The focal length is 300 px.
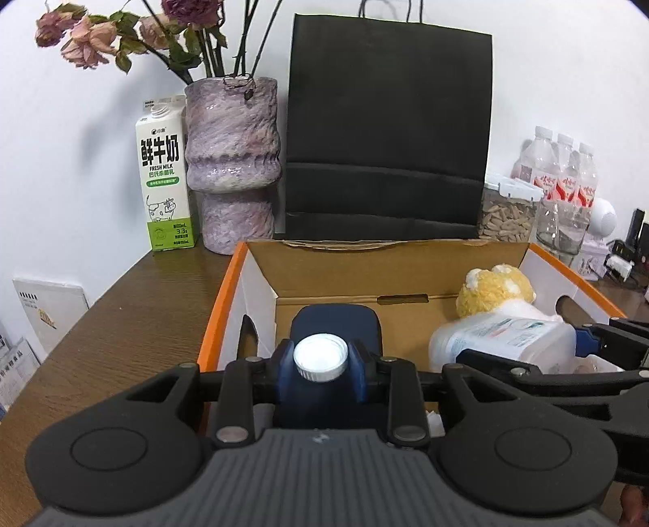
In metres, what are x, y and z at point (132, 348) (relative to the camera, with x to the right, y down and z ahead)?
(-0.181, 0.074, 0.242)

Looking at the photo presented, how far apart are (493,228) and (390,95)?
0.232 m

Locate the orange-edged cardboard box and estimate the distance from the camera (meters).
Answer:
[221,300], 0.189 meters

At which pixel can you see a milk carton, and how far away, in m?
(166, 183), 0.387 m

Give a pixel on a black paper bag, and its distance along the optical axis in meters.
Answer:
[387,134], 0.337 meters

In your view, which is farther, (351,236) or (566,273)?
(351,236)

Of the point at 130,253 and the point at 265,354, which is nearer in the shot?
the point at 265,354

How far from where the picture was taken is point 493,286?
0.242 m

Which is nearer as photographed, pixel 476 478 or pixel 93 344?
pixel 476 478

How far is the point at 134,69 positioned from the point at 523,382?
2.167 ft

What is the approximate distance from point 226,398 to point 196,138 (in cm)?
36.0

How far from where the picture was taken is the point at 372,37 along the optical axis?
28.4 centimetres

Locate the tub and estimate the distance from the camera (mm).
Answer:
[503, 341], 142 mm

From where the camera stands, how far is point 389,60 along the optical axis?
0.295m

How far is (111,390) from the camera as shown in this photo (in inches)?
7.63

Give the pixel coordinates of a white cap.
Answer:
[321, 358]

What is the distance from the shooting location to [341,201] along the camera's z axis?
14.80 inches

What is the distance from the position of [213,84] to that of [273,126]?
0.332ft

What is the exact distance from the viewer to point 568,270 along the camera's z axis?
245 millimetres

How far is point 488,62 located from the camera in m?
0.265

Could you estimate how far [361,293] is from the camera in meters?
0.317

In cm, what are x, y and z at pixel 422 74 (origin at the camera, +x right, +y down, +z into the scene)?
(12.2, -24.0, 29.7)

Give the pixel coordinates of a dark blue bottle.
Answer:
(337, 328)
